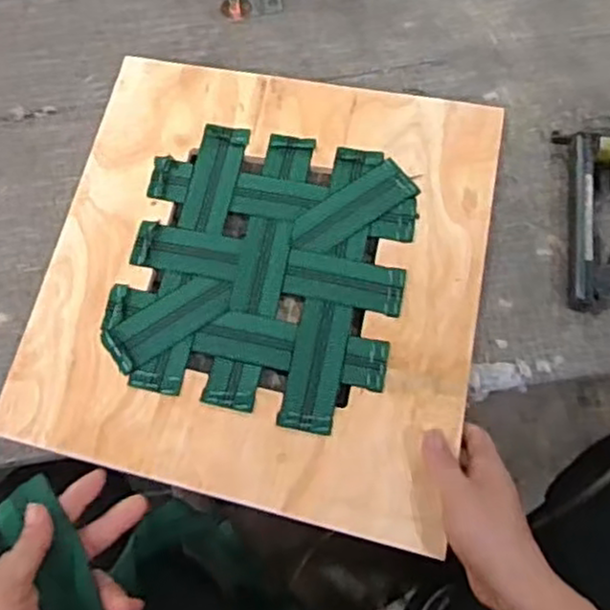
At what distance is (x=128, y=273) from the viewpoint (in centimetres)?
66.7

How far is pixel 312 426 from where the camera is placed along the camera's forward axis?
2.043 ft

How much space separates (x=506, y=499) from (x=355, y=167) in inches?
13.23

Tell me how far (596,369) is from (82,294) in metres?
0.477

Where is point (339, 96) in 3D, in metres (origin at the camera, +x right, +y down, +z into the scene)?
(0.035, -0.218, 0.740)

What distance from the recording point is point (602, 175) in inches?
28.35

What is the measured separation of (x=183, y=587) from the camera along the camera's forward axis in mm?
720

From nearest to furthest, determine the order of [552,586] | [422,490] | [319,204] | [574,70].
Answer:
[552,586]
[422,490]
[319,204]
[574,70]

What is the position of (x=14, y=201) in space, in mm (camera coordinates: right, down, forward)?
(-298, -106, 708)

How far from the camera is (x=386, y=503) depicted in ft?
1.979

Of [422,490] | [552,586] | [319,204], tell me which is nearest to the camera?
[552,586]

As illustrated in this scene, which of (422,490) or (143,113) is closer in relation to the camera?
(422,490)

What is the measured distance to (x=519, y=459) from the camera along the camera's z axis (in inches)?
45.17

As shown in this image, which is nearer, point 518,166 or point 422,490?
point 422,490

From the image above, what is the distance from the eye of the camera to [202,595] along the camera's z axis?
0.726m

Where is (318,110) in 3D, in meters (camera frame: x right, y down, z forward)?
(0.013, -0.201, 0.731)

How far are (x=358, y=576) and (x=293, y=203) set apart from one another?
24.81 inches

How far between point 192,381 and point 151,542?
0.653 ft

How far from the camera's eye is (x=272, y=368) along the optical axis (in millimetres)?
644

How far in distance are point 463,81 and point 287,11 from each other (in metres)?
0.210

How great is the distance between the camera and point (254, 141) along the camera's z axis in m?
0.720

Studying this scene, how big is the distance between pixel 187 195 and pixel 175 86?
0.133 m

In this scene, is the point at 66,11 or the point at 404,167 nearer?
the point at 404,167
